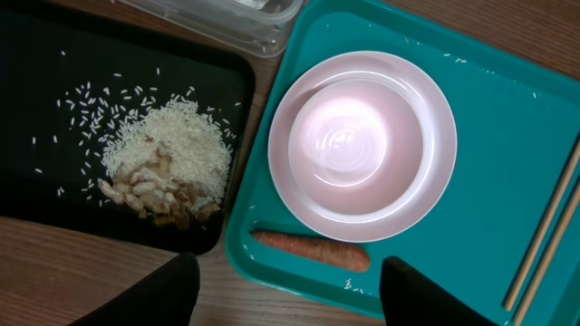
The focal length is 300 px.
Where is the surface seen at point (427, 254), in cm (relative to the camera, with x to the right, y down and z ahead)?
(15.3, 10.2, 32.9)

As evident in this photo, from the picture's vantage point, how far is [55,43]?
0.273 metres

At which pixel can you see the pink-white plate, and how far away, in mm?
[435,136], 297 mm

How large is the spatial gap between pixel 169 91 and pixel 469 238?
0.357m

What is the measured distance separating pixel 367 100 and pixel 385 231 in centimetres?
13.6

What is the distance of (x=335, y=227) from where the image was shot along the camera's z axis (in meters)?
0.304

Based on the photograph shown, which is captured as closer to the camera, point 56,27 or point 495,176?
point 56,27

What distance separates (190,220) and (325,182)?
5.65 inches

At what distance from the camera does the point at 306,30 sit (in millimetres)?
285

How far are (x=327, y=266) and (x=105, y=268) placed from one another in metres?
0.236

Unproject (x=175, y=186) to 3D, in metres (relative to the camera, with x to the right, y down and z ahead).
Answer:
(-0.111, 0.022, 0.283)

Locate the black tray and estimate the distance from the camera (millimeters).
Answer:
[54, 182], 290 millimeters

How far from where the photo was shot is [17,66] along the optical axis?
0.899 feet

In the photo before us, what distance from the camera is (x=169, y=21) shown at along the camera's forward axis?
0.906ft

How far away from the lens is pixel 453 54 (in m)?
0.299

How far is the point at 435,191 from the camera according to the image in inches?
11.83

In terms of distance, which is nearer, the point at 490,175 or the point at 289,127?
the point at 289,127

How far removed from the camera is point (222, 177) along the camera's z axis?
0.298 meters

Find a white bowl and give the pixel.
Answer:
[349, 136]

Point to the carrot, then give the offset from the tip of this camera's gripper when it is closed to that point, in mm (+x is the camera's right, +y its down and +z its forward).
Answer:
(313, 252), offset (23, 56, 202)
